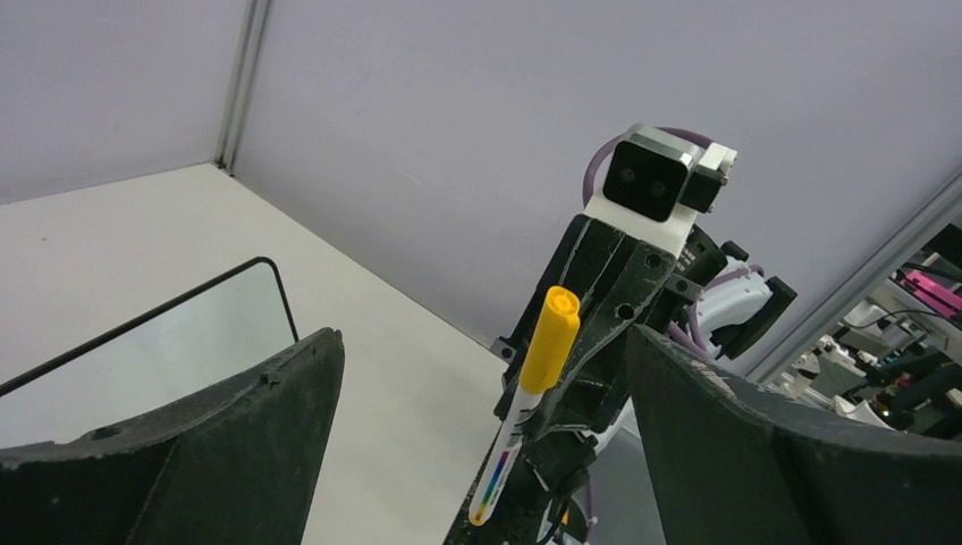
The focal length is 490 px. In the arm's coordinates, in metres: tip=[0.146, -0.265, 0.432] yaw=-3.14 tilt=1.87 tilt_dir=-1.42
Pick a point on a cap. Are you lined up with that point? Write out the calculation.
Cap: at (551, 338)
Going straight down, the gripper lands: below the picture
Error right in the picture: about 0.024 m
Error up in the picture: about 0.011 m
Picture right, in the arm's axes = (cos(yaw), sin(yaw)) = (cos(-3.14), sin(-3.14)) = (-1.000, -0.002)
Picture up, in the arm's axes = (-sin(yaw), cos(yaw)) = (0.002, -1.000)
Move = error right * picture right + error up * picture up = 0.024 * (-1.000, -0.002) + 0.011 * (0.002, -1.000) = (-0.024, -0.011) m
Goal = tip + move = (0.146, -0.265) + (-0.024, -0.011) = (0.122, -0.276) m
Distance to move = sqrt((-0.024)^2 + (-0.011)^2) = 0.026 m
Lined up (within 0.02 m)? 0.026 >= 0.02, so no
